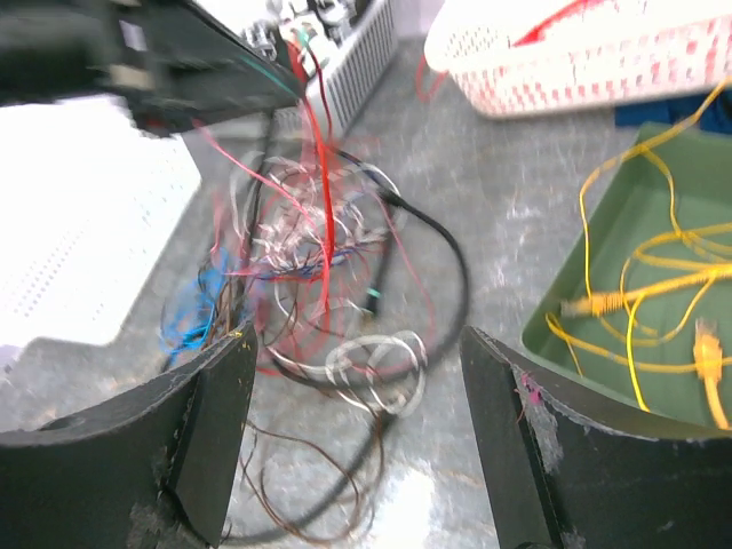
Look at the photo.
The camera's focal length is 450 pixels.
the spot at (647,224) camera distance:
36 centimetres
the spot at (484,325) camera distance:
37 centimetres
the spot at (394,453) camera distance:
35 centimetres
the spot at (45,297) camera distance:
66 centimetres
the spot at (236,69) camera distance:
25 centimetres
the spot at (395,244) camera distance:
45 centimetres
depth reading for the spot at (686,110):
38 centimetres
